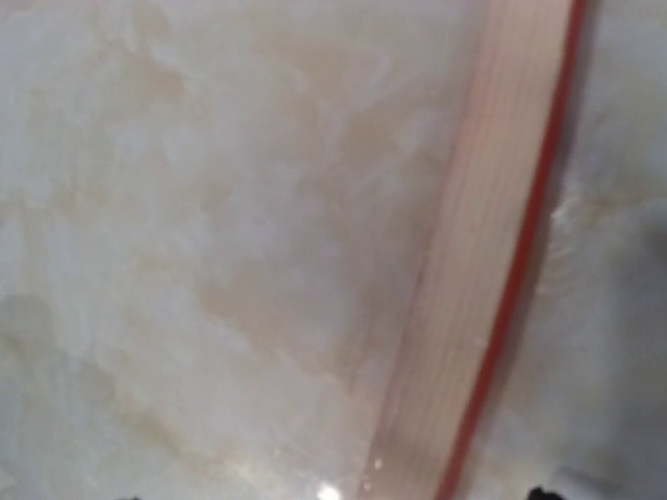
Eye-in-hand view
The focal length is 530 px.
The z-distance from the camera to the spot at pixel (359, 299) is 131 mm.
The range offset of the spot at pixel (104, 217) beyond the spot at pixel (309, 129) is 40 mm.
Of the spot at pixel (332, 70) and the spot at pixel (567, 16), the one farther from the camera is the spot at pixel (332, 70).
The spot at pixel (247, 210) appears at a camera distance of 148 mm.
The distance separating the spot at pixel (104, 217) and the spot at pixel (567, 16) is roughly 156 mm.
